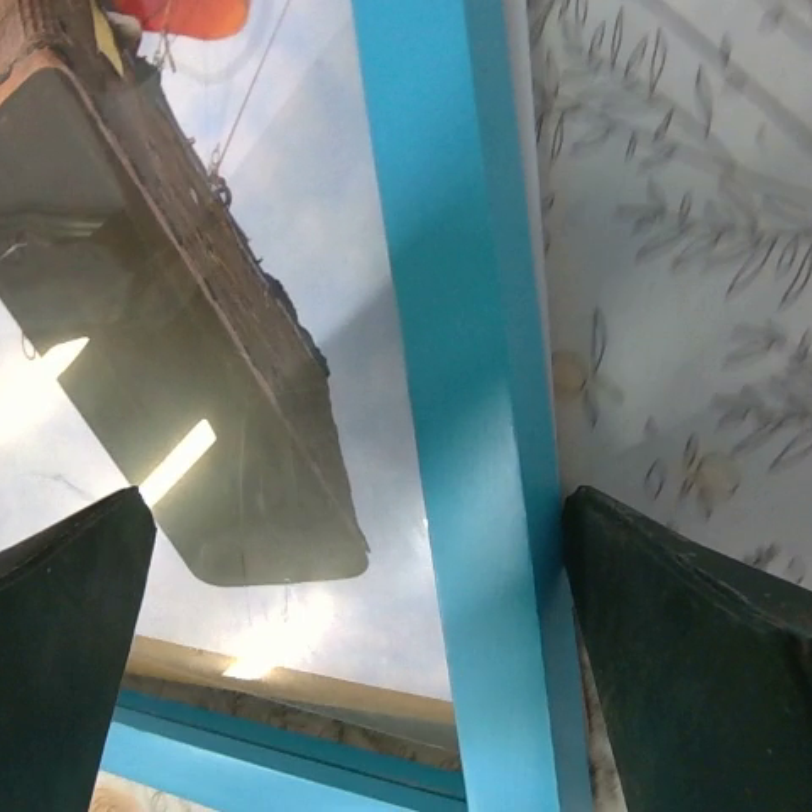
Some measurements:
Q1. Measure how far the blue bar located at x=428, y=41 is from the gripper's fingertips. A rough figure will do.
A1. The gap is 9 cm.

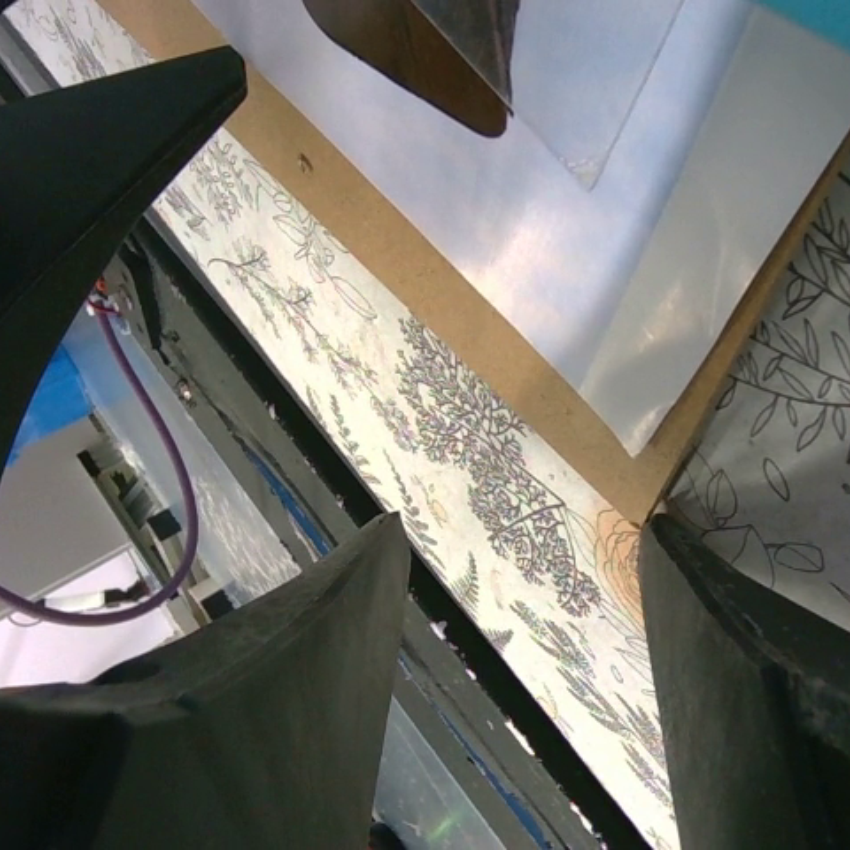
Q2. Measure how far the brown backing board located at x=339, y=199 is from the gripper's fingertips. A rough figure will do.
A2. The gap is 9 cm.

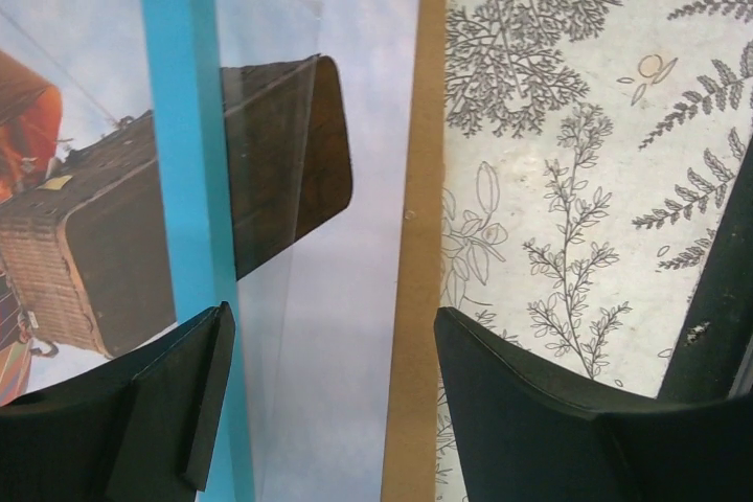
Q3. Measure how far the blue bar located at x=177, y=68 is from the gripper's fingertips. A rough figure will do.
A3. The gap is 11 cm.

